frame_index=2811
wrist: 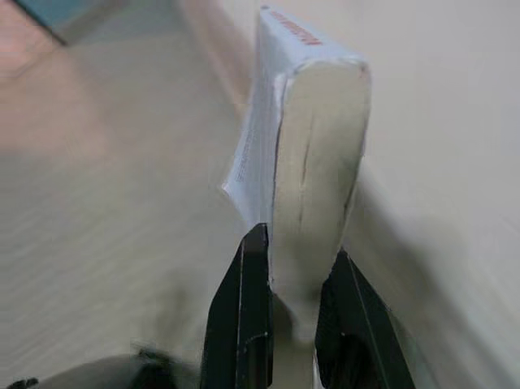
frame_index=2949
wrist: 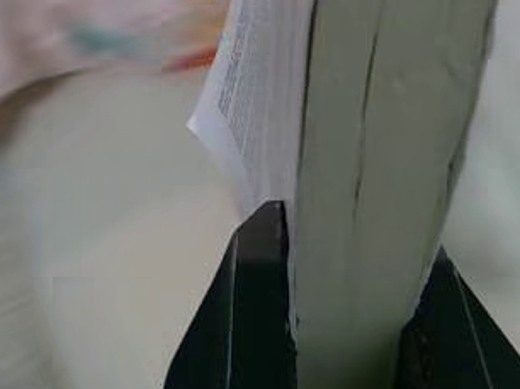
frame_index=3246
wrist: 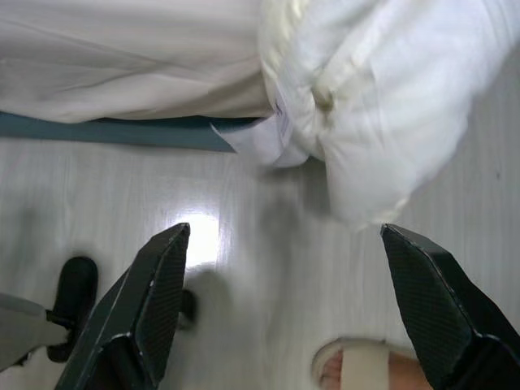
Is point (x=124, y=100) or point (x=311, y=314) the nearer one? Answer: point (x=124, y=100)
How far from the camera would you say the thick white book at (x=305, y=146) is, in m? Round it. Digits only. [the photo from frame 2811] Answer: 0.06
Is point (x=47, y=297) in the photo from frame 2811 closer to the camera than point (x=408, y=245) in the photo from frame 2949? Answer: Nope.
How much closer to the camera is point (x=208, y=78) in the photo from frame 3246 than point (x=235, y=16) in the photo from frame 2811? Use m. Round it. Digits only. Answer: 0.10
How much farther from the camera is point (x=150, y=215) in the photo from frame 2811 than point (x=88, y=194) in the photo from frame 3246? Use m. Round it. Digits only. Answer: 0.21
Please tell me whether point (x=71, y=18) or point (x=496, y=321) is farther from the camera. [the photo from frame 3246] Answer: point (x=71, y=18)
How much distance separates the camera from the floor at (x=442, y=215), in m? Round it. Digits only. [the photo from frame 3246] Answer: 0.66
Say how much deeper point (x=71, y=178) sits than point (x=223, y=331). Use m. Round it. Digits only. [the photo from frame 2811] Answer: 0.82
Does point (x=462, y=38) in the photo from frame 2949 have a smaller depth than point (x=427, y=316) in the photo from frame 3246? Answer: Yep.
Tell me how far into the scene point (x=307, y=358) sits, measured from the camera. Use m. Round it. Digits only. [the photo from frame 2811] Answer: 0.08
